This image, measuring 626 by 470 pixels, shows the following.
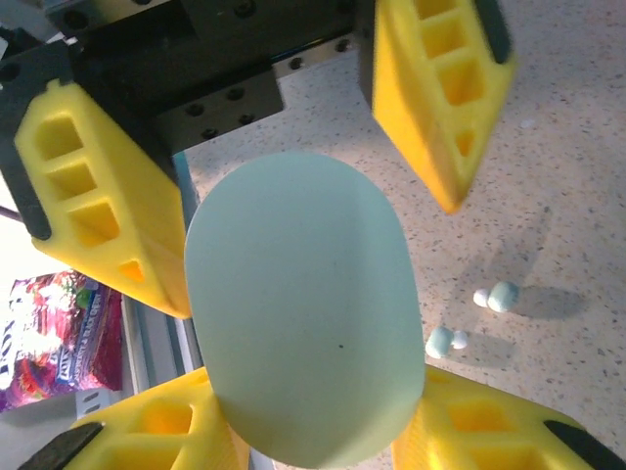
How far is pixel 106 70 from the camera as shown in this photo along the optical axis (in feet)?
0.36

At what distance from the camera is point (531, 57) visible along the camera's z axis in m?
0.31

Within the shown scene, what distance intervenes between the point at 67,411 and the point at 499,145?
0.44m

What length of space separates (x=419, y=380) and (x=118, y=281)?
0.243 feet

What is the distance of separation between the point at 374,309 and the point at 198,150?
1.252 feet

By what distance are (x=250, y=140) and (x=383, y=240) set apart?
344mm

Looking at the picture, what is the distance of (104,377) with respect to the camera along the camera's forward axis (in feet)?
1.05

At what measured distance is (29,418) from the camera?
0.36 meters

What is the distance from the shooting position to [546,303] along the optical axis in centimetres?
24.9

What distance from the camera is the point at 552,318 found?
0.24 meters

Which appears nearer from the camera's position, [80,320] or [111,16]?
[111,16]

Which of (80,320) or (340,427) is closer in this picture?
(340,427)

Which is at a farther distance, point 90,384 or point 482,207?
point 90,384

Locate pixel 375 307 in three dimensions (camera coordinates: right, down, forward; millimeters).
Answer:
(10, 12, 65)

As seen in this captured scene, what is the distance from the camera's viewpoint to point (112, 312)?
34.4cm

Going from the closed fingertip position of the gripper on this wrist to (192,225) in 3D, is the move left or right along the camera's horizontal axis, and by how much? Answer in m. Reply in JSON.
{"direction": "left", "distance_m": 0.022}

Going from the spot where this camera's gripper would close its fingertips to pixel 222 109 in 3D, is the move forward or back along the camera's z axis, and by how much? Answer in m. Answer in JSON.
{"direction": "forward", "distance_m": 0.048}

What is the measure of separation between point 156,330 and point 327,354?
32.2cm

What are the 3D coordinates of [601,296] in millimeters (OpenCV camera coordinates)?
(181, 36, 239)

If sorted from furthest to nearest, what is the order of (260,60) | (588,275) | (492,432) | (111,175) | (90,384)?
(90,384), (588,275), (260,60), (111,175), (492,432)

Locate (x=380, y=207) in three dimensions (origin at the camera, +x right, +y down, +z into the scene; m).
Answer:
(0.011, -0.005, 0.064)

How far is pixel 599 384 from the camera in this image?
0.738 ft

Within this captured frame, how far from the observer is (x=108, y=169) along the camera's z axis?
9.3 centimetres

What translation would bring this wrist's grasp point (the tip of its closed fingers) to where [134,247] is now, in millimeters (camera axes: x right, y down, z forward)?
(-46, -33, 1)

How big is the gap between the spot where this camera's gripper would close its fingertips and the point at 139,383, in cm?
30.0

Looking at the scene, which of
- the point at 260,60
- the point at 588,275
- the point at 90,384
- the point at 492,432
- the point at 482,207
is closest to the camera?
the point at 492,432
